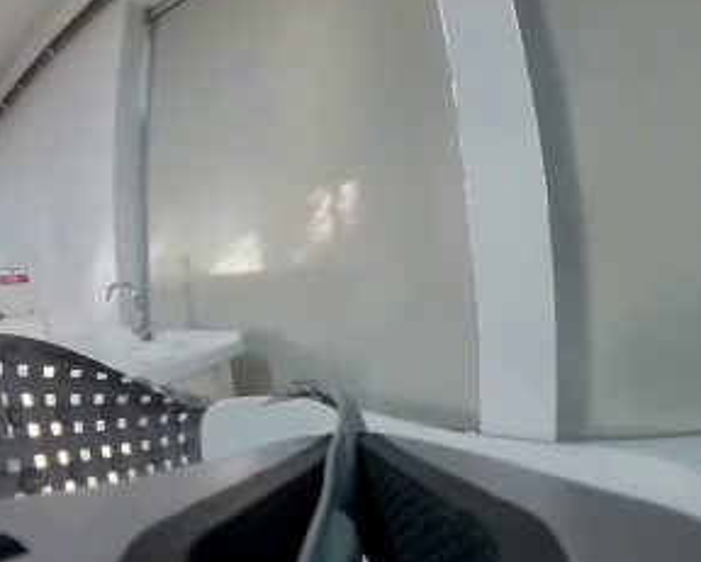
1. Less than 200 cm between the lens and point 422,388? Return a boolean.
True
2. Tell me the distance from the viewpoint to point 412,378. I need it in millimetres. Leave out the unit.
1220
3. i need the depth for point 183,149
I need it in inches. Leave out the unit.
61.7
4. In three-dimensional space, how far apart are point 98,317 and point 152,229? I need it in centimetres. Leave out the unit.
54.5
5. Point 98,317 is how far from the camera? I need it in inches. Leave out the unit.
66.8
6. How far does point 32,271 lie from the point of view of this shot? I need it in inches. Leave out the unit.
81.5
